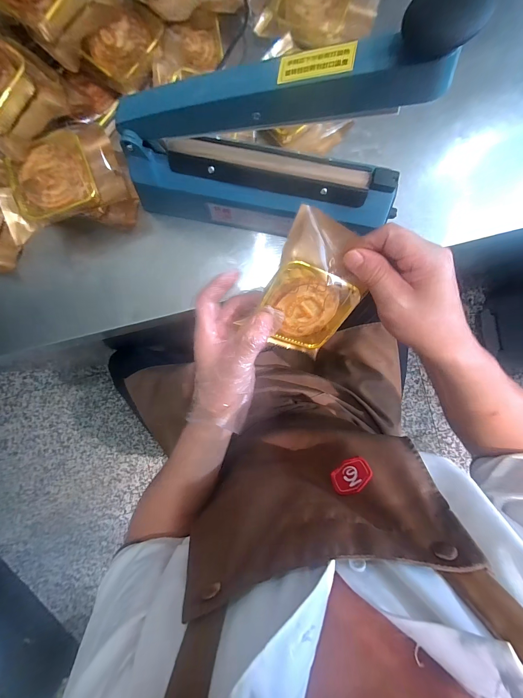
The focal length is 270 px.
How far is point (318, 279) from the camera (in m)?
0.253
